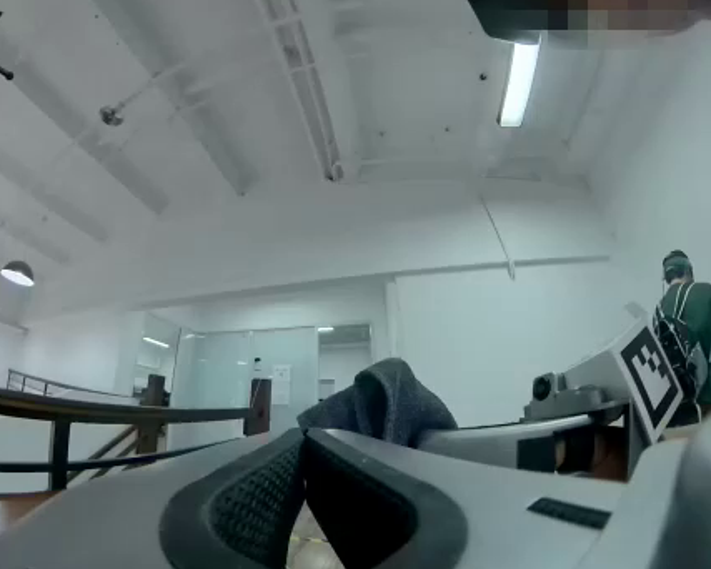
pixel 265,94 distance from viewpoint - 262 centimetres
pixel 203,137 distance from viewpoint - 276 centimetres
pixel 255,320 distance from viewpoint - 492 centimetres
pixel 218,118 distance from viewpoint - 275 centimetres
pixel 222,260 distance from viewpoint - 333 centimetres
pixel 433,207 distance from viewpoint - 356 centimetres
